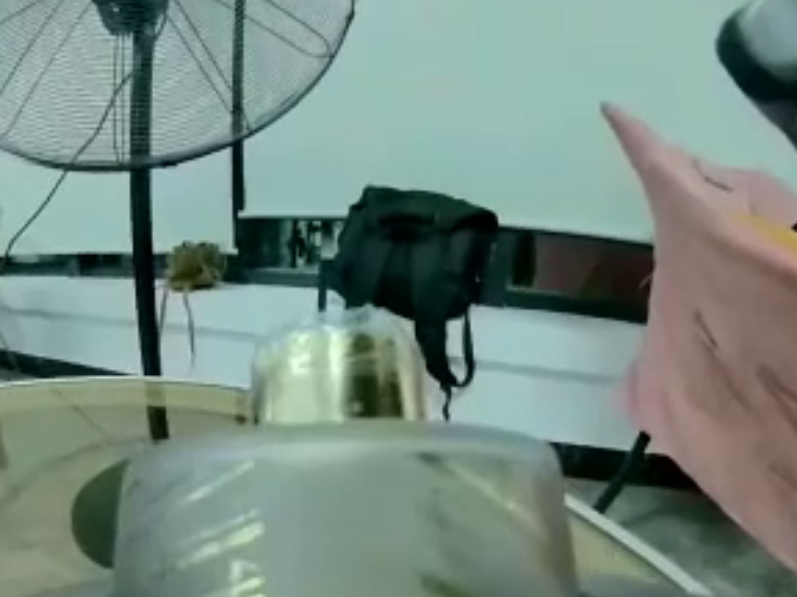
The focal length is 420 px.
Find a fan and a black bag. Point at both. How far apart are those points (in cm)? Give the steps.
Fan: at (117, 37), depth ≈ 53.1 cm
Black bag: at (413, 252), depth ≈ 98.4 cm
Difference in the image plane ≈ 60.1 cm
Depth difference = 98.4 - 53.1 = 45.3 cm
Straight-line distance = sqrt(difference in the image plane^2 + depth difference^2) = sqrt(60.1^2 + 45.3^2) = 75.3 cm
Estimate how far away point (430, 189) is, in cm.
114.8
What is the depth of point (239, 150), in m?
1.285
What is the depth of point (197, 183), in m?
1.360
